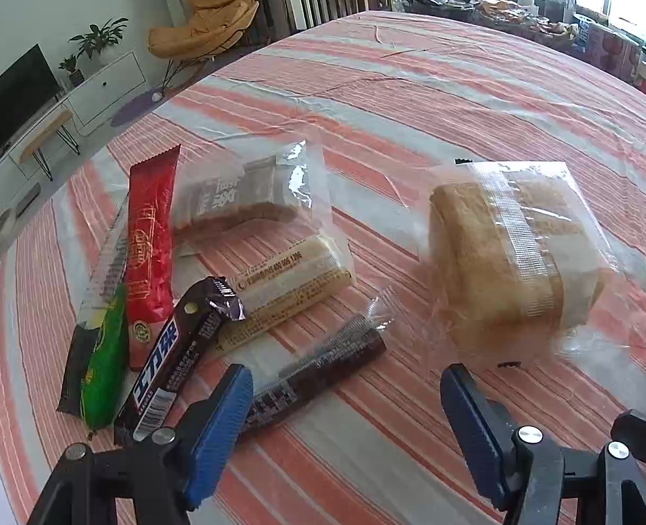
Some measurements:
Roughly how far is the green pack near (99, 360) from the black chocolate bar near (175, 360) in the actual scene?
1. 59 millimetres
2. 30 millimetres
1.
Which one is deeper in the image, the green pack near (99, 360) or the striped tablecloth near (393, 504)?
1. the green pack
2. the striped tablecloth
1.
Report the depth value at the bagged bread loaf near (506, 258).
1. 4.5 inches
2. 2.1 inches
1.
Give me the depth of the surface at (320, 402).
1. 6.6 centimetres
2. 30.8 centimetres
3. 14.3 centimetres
3.
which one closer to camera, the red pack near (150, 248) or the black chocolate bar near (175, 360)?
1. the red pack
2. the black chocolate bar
2.
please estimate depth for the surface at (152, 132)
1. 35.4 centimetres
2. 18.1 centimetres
1.
